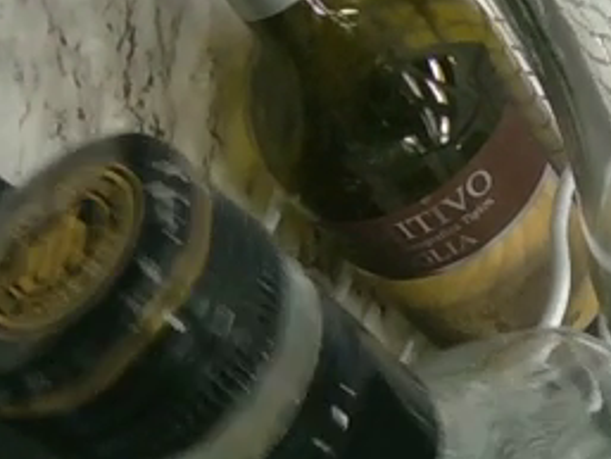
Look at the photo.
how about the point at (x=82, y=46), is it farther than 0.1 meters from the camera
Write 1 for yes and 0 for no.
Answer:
1
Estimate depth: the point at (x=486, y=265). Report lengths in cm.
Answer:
~25.0 centimeters.
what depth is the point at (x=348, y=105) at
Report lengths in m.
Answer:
~0.230 meters.
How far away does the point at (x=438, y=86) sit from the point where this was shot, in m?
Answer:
~0.232 meters.
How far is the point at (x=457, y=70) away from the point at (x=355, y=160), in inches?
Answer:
~1.4 inches.
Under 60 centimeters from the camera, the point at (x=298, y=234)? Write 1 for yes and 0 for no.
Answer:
1
